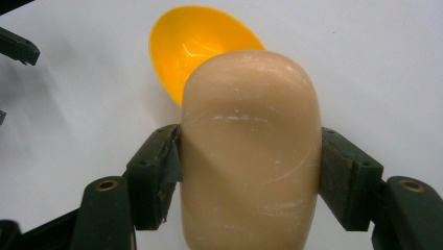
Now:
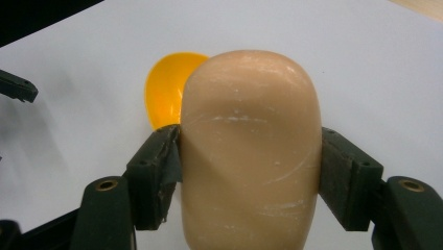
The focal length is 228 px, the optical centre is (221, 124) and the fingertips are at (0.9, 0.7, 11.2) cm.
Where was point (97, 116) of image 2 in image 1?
[101, 79]
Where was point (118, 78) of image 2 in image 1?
[121, 43]
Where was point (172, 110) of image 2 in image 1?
[178, 67]
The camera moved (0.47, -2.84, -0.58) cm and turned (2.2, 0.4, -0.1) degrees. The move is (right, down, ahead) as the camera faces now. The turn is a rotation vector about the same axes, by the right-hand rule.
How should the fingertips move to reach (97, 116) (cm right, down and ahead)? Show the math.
Same point in image 1: (101, 79)
Lens distortion: small
Corrected for the turn = (101, 79) rotated by (-2.2, -0.4, 0.1) degrees = (100, 88)
Disparity in y = 88 - 116 = -28 px
Pixels from centre = 88 - 124 = -36 px
Depth = (focal length * move down - pixels from centre * move ahead) / disparity = (228 * (-2.84) - (-36) * (-0.58)) / (-28) = (-647.52 - 20.88) / (-28) = -668.4 / (-28) = 23.9 cm
Right of the camera = (x - centre x) * depth / focal length = (97 - 221) * 23.9 / 228 = -13.0 cm
Down from the camera = (y - centre y) * depth / focal length = (116 - 124) * 23.9 / 228 = -0.8 cm
Offset = (right, down, depth) - fingertips = (-13.0, -0.8, 23.9) - (0.9, 0.7, 11.2) = (-13.9, -1.5, 12.7) cm
If I closed now, would that point be between the fingertips? no
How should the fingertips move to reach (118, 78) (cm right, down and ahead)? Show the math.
Same point in image 1: (121, 43)
Lens distortion: small
Corrected for the turn = (121, 43) rotated by (-2.2, -0.4, 0.1) degrees = (121, 52)
Disparity in y = 52 - 78 = -26 px
Pixels from centre = 52 - 124 = -72 px
Depth = (focal length * move down - pixels from centre * move ahead) / disparity = (228 * (-2.84) - (-72) * (-0.58)) / (-26) = (-647.52 - 41.76) / (-26) = -689.28 / (-26) = 26.5 cm
Right of the camera = (x - centre x) * depth / focal length = (118 - 221) * 26.5 / 228 = -12.0 cm
Down from the camera = (y - centre y) * depth / focal length = (78 - 124) * 26.5 / 228 = -5.3 cm
Offset = (right, down, depth) - fingertips = (-12.0, -5.3, 26.5) - (0.9, 0.7, 11.2) = (-12.9, -6.0, 15.3) cm
If I closed now, would that point be between the fingertips? no
